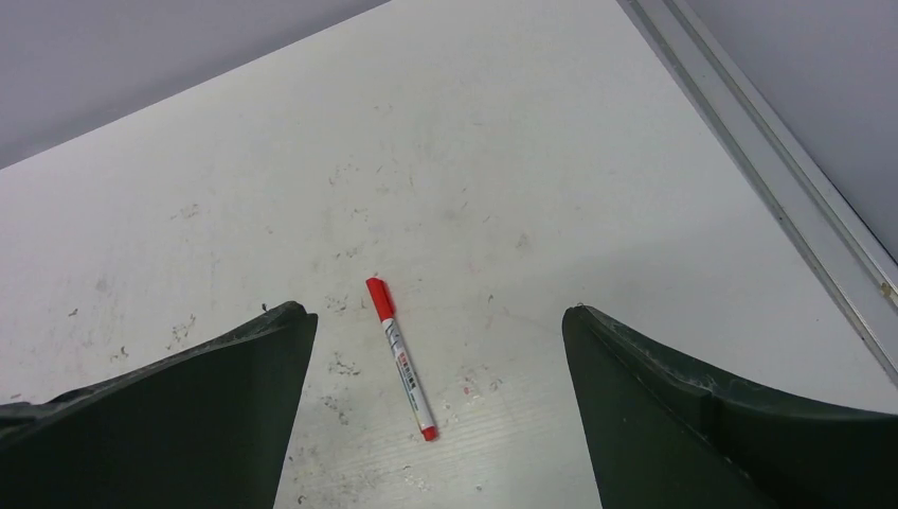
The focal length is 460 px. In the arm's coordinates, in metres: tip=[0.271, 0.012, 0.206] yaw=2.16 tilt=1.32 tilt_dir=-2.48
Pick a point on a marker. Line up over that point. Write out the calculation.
Marker: pixel (375, 283)
Spot straight below the gripper: (518, 397)
Offset right in the picture ≈ -0.114 m
Offset up in the picture ≈ 0.096 m
Picture right, in the arm's axes = (cos(yaw), sin(yaw)) = (cos(2.16), sin(2.16)) = (-0.556, 0.831)
Picture up, in the arm's axes = (-sin(yaw), cos(yaw)) = (-0.831, -0.556)
Move = offset right × picture right + offset up × picture up = -0.114 × (-0.556, 0.831) + 0.096 × (-0.831, -0.556) = (-0.016, -0.148) m
New position = tip + move = (0.271, 0.012) + (-0.016, -0.148) = (0.255, -0.136) m
Length of the move = √((-0.016)² + (-0.148)²) = 0.149 m
Lined up already (within 0.02 m)? 0.149 ≥ 0.02, so no
